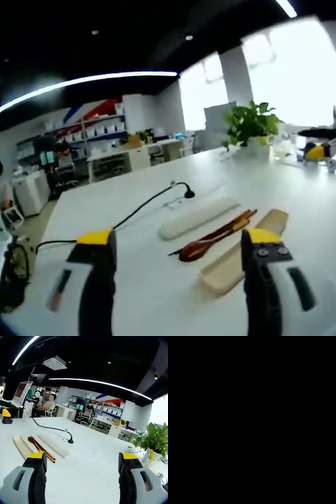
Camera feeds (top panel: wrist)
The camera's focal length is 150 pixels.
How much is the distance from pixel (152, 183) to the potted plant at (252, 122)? 0.7m.
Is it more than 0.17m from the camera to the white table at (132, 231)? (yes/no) Yes.
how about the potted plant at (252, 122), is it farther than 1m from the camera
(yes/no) No.
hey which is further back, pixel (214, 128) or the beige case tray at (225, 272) Pixel (214, 128).
